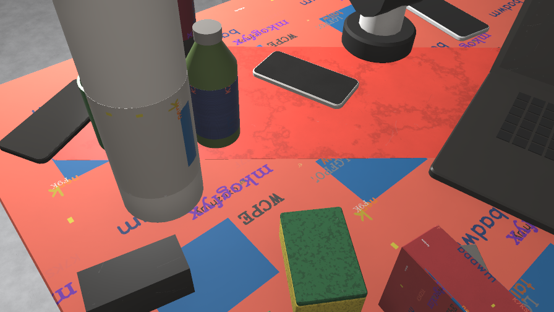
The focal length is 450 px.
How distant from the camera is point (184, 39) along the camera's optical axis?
0.64 meters

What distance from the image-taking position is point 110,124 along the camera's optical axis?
0.38 metres

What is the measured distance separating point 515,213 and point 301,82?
0.31 metres

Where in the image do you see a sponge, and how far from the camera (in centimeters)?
(321, 262), 40.0 centimeters

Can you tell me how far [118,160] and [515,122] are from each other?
48.2 centimetres

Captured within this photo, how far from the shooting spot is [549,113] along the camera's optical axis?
590 millimetres

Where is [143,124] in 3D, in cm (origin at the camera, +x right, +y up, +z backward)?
(-11.1, 2.6, -37.3)

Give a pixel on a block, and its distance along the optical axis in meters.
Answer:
(138, 279), 0.379 meters

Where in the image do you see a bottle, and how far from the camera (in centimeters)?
(213,86), 48.1 centimeters

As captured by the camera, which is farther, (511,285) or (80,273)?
(511,285)

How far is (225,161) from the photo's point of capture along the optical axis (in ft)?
1.75

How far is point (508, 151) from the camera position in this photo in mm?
541

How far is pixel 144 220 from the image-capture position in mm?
471

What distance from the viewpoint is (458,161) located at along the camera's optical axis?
526 mm

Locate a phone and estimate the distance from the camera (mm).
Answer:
(49, 127), 554 mm

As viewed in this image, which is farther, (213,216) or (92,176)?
(92,176)

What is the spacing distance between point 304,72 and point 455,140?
227 mm

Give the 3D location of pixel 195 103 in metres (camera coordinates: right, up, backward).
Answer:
(-0.091, 0.059, -0.505)

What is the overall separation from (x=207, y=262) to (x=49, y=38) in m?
1.82

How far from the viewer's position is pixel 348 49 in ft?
2.28

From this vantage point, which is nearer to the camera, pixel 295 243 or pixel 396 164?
pixel 295 243
